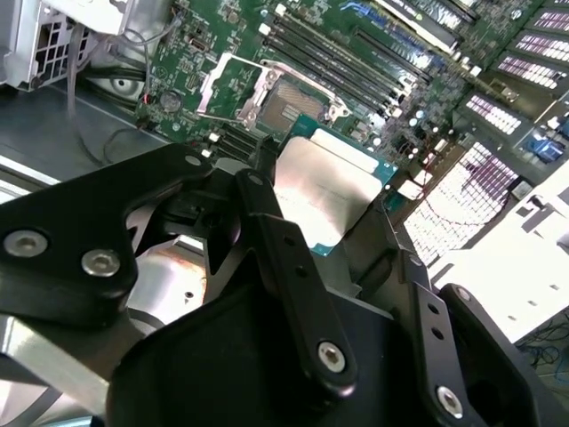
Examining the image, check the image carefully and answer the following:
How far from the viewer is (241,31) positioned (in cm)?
32.2

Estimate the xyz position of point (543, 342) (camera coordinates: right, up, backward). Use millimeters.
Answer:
(1402, -711, -1874)

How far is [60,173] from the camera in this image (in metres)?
0.257

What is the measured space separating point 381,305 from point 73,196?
0.300 feet

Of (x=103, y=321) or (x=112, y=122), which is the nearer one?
(x=103, y=321)

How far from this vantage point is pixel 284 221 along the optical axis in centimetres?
9.8

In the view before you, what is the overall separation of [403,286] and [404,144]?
0.972 ft

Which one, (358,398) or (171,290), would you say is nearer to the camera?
(358,398)

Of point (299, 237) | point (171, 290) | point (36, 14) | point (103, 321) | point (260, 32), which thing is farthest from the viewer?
point (171, 290)

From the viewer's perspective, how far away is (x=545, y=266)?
1.658ft

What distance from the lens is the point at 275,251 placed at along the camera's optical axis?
8.4 cm

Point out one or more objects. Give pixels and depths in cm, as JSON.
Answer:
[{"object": "cpu", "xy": [324, 182], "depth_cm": 14.9}]

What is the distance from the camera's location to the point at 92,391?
6.0 cm

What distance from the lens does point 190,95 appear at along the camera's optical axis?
1.159 feet

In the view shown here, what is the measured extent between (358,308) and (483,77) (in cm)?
33.9

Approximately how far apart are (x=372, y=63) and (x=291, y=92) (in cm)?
8.3

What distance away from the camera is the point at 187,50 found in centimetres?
33.1

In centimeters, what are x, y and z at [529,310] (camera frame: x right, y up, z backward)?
(39.4, -15.8, -55.7)
